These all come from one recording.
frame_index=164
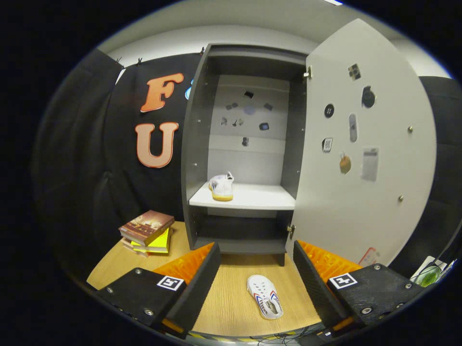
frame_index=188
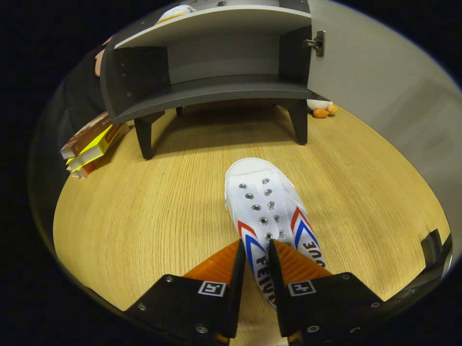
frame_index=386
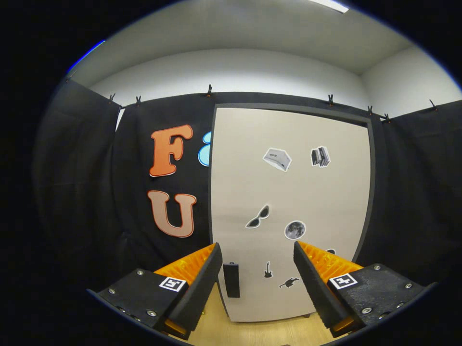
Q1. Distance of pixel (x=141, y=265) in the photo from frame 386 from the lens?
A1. In camera coordinates, pixel (x=141, y=265) in the photo from frame 386 has a depth of 30.4 in.

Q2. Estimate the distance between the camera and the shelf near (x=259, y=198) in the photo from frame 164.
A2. The camera sees the shelf near (x=259, y=198) in the photo from frame 164 at a depth of 19.9 in.

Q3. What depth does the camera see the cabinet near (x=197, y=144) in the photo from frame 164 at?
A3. The estimated depth of the cabinet near (x=197, y=144) in the photo from frame 164 from the camera is 19.5 in.

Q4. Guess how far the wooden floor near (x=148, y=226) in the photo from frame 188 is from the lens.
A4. From the lens, the wooden floor near (x=148, y=226) in the photo from frame 188 is about 7.9 in away.

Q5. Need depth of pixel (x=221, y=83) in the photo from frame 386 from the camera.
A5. From the look of it, pixel (x=221, y=83) in the photo from frame 386 is 40.9 in from the camera.

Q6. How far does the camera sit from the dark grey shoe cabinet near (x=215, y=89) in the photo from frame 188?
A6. The dark grey shoe cabinet near (x=215, y=89) in the photo from frame 188 appears at a camera distance of 9.5 in.

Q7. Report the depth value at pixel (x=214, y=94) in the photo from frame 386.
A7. Measured from the camera, pixel (x=214, y=94) in the photo from frame 386 is 31.5 in away.

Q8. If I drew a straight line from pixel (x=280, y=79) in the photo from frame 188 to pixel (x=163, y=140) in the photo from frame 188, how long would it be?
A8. distance from pixel (x=280, y=79) in the photo from frame 188 to pixel (x=163, y=140) in the photo from frame 188 is roughly 12.9 in

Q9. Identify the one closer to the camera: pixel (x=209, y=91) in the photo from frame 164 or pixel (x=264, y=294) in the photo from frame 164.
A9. Between pixel (x=264, y=294) in the photo from frame 164 and pixel (x=209, y=91) in the photo from frame 164, the nearer to the camera turns out to be pixel (x=264, y=294) in the photo from frame 164.

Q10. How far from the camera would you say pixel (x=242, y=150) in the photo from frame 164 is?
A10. The depth of pixel (x=242, y=150) in the photo from frame 164 is 26.6 in.

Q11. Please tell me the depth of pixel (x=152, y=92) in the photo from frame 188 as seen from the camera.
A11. Along the camera's viewing axis, pixel (x=152, y=92) in the photo from frame 188 is 12.3 in out.

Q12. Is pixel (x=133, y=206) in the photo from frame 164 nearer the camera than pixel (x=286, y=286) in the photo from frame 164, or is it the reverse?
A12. Between pixel (x=133, y=206) in the photo from frame 164 and pixel (x=286, y=286) in the photo from frame 164, the one that comes first in depth is pixel (x=286, y=286) in the photo from frame 164.

